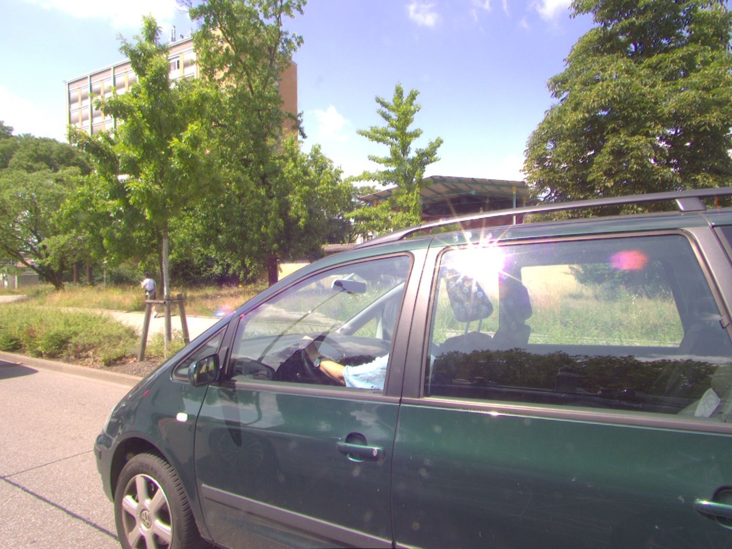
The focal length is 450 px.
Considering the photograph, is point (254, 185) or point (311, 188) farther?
point (311, 188)

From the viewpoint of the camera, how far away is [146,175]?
693cm

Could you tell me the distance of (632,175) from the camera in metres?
12.3

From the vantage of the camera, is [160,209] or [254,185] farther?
[254,185]

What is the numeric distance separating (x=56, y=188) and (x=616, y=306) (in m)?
32.7

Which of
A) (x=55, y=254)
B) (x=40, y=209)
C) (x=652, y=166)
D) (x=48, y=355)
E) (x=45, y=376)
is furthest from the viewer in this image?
(x=40, y=209)

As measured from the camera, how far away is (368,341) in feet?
11.3

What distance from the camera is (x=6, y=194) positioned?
2644 cm

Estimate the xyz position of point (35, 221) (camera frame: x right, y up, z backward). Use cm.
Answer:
(-1998, 311, -2698)

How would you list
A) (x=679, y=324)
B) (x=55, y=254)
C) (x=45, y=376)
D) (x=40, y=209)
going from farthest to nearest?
(x=40, y=209) > (x=55, y=254) > (x=45, y=376) > (x=679, y=324)

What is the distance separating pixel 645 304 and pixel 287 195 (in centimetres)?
2076

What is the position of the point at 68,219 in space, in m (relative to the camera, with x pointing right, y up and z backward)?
(-11.69, 2.08, -17.52)

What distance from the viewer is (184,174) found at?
23.6 ft

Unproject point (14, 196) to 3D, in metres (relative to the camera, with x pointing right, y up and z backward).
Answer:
(-22.35, 4.75, -28.35)

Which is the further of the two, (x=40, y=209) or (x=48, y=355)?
(x=40, y=209)

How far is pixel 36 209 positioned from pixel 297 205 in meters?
22.9

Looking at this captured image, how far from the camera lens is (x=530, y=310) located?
1.49 meters

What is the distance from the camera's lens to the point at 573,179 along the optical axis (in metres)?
14.5

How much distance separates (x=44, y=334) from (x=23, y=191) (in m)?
22.8

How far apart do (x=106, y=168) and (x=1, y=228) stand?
99.8ft

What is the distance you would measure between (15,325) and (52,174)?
990 inches

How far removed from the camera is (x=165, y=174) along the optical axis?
8.05 meters

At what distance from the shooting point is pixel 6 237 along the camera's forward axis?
27578 millimetres
